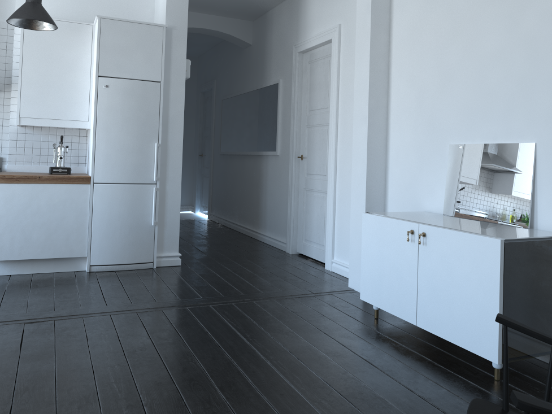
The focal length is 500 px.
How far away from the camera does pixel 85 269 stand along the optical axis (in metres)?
4.73

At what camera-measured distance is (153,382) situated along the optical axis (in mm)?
2514

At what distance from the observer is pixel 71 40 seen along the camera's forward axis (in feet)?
15.3

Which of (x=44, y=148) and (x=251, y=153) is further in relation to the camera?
(x=251, y=153)

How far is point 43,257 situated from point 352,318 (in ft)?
9.09

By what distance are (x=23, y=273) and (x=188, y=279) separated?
1.47 meters

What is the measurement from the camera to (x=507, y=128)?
3.08 meters

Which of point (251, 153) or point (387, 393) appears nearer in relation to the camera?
point (387, 393)

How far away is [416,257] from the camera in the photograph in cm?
307

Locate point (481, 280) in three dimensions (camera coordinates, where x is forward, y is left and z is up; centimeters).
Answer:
(261, -106, -37)

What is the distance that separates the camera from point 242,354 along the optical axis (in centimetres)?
288

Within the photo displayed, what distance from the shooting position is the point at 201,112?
952 centimetres

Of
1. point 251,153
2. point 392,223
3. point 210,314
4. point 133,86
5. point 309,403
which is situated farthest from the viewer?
point 251,153

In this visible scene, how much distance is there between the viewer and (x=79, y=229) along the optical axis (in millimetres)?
4600

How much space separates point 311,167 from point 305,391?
3360mm

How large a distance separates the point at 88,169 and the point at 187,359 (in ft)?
9.25

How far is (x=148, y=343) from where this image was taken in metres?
3.00

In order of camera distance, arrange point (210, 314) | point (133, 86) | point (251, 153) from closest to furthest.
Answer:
point (210, 314) < point (133, 86) < point (251, 153)

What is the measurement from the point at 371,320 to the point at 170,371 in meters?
1.51

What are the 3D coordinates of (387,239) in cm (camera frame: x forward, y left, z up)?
(332, -73, -21)

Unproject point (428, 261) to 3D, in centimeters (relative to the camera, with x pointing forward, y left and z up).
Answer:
(297, -89, -31)

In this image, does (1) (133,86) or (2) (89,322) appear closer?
(2) (89,322)

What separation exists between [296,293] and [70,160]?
9.05 feet
